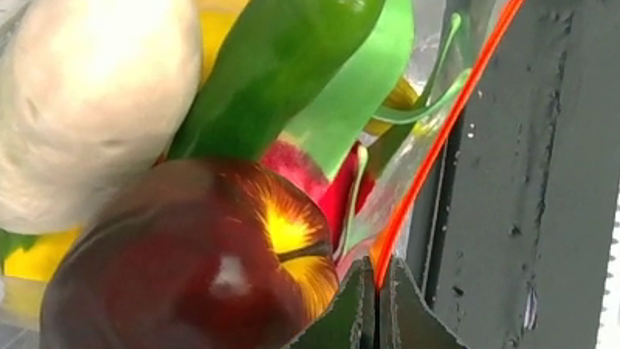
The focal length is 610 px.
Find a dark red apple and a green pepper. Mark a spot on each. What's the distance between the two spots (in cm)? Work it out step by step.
Dark red apple: pixel (202, 270), depth ≈ 14.1 cm
Green pepper: pixel (316, 6), depth ≈ 14.8 cm
Offset across the image ≈ 6.9 cm
Depth offset = 14.8 - 14.1 = 0.7 cm
Straight-line distance = √(offset across the image² + depth offset²) = √(6.9² + 0.7²) = 6.9 cm
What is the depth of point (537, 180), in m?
0.376
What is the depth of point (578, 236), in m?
0.383
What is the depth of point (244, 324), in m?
0.142
